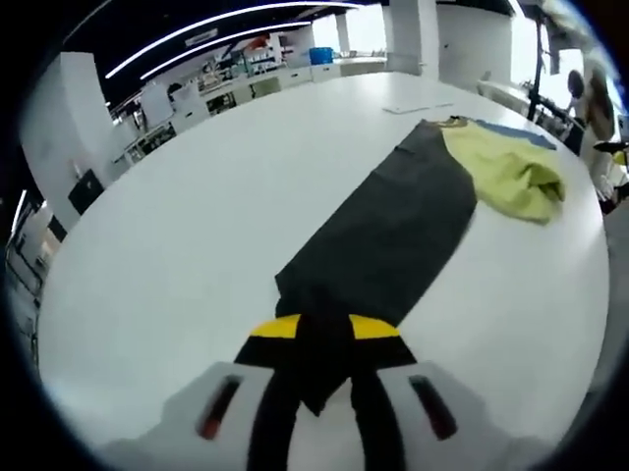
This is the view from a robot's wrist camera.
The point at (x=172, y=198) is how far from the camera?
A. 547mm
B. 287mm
B
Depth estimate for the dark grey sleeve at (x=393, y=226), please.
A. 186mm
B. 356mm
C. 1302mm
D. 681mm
A
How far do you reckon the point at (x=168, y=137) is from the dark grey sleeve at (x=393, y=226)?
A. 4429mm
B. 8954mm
A
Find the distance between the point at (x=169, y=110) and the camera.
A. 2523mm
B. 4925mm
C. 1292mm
C
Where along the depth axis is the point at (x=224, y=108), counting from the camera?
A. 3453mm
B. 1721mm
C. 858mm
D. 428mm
A
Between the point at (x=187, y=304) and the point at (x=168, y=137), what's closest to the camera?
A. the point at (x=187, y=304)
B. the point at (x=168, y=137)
A
